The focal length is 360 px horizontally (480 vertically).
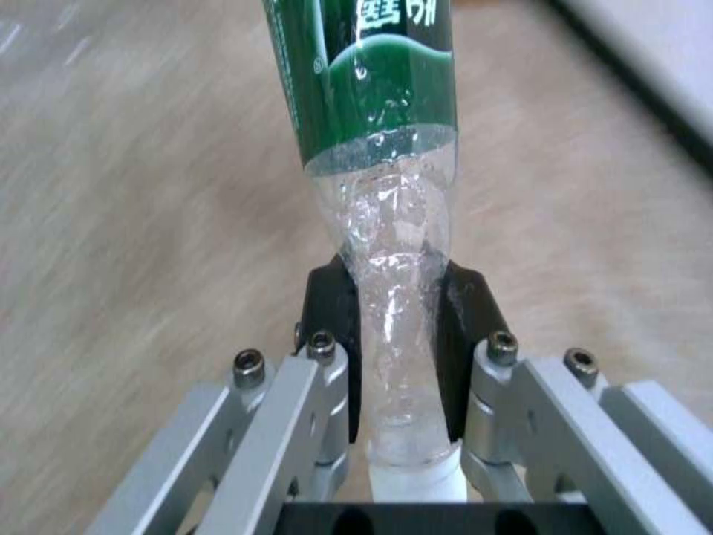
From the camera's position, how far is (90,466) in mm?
191

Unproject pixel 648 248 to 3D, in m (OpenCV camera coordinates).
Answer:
(0.361, -0.016, 0.445)

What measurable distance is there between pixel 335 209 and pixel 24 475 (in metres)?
0.202

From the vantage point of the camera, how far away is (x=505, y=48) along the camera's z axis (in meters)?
0.553

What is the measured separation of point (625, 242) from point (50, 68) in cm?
59.5

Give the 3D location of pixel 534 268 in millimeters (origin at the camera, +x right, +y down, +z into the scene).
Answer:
(180, 2, 366)

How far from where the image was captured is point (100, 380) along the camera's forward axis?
20.9 centimetres

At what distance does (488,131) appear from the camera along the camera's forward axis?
445 mm

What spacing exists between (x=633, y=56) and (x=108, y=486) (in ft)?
2.719

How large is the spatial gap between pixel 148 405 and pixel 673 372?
47.0 cm

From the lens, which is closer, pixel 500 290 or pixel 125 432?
pixel 125 432

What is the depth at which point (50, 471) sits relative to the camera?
0.610ft

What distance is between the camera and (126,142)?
27.9cm

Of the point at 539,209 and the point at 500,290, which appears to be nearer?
the point at 500,290

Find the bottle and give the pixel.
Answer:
[386, 148]

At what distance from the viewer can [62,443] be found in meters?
0.192

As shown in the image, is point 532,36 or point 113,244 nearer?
point 113,244

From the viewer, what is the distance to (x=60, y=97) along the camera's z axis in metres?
0.277
